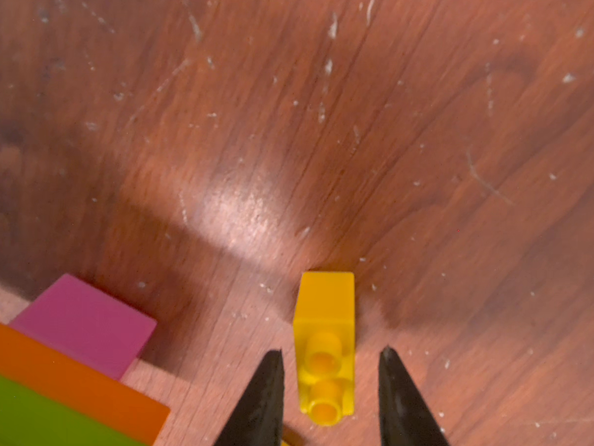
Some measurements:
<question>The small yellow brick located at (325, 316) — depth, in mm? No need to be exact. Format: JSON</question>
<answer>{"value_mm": 85}</answer>
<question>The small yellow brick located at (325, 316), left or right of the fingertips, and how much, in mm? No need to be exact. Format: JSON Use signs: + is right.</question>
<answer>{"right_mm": -3}</answer>
